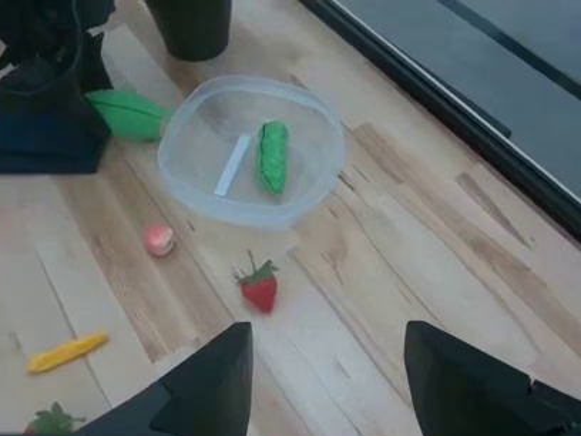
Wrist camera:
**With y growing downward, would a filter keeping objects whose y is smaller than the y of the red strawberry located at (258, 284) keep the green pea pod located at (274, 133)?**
Yes

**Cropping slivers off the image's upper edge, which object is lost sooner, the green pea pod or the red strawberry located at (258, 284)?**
The green pea pod

